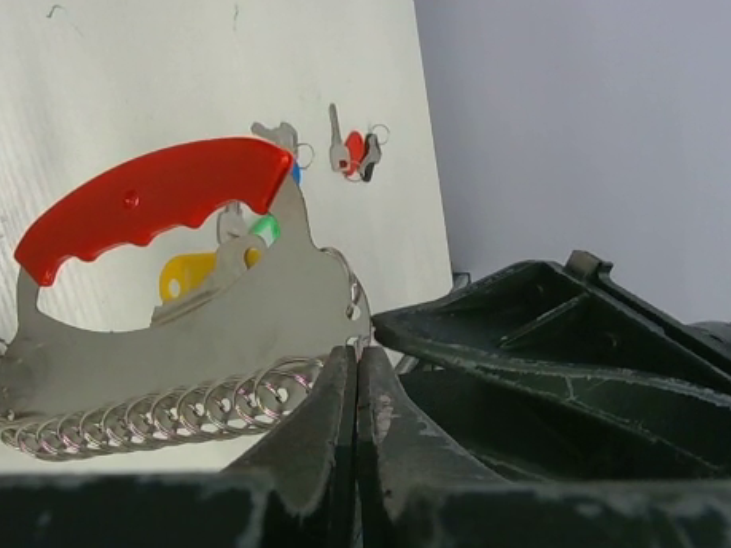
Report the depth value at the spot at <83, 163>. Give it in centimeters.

26.2 centimeters.

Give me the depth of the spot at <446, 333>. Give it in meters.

0.177 meters.

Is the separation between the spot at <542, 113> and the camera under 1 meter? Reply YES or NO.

YES.

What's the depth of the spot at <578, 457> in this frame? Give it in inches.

7.6 inches.

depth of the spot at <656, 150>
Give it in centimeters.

69.6 centimeters.

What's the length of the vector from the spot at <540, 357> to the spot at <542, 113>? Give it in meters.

0.606 meters.

